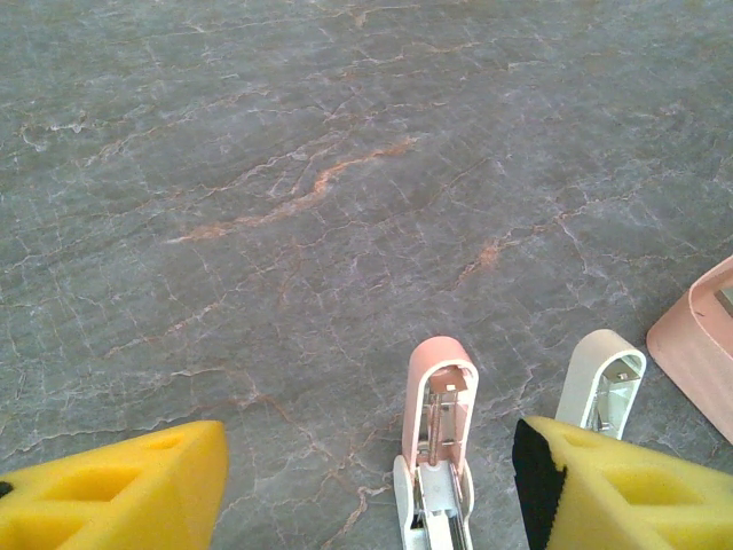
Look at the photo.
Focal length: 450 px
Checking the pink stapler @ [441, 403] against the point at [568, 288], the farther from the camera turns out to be the point at [568, 288].
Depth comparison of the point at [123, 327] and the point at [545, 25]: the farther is the point at [545, 25].
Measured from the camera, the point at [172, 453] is 3.0 inches away.
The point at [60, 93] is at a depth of 12.0 inches.
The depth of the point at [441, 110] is 13.5 inches.
